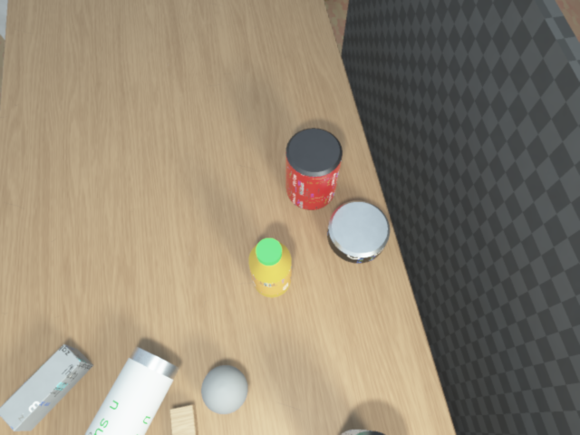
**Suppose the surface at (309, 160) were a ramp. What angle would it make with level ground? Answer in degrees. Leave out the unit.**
0

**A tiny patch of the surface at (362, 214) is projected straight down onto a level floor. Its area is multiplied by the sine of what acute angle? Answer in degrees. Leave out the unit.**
90

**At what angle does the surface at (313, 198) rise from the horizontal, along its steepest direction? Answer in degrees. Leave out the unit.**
90

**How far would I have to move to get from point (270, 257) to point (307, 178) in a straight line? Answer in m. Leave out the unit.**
0.123

